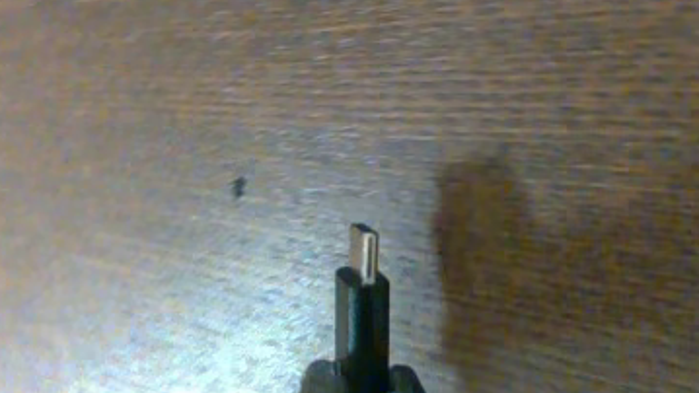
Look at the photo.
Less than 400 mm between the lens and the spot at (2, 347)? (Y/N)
Y
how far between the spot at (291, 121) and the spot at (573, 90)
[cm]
Around 5.0 cm, point to point.
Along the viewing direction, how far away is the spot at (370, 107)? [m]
Approximately 0.101 m.
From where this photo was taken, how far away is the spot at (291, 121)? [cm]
About 11.2 cm.
